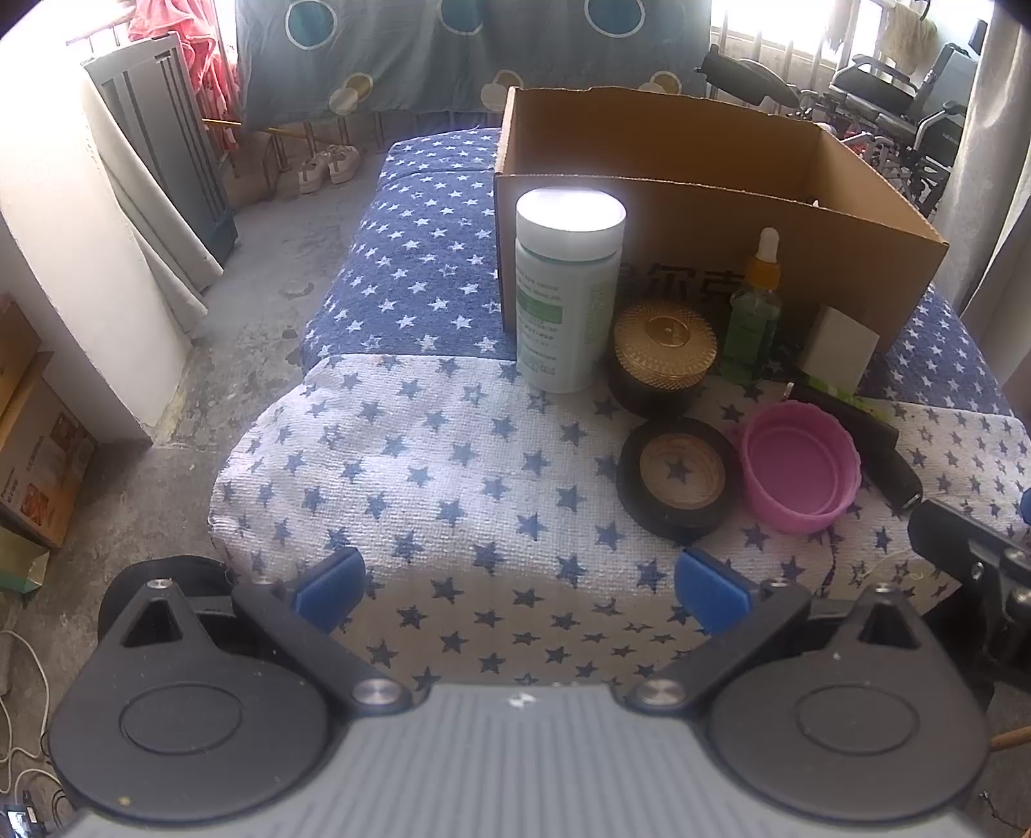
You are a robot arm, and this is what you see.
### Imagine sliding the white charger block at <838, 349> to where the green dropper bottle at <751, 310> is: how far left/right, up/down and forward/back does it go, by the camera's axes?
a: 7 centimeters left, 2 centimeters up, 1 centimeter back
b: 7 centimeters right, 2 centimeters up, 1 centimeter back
a

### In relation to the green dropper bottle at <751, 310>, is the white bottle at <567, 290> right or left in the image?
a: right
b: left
b

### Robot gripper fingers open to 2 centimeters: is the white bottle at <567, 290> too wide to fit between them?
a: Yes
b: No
a

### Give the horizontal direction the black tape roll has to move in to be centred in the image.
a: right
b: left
b

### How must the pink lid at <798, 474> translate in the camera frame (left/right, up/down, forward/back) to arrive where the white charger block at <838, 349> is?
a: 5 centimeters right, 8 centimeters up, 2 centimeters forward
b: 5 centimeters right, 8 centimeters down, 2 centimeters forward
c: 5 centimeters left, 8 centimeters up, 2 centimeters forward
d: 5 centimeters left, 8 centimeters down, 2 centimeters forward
a

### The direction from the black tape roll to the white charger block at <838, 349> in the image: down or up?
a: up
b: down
a

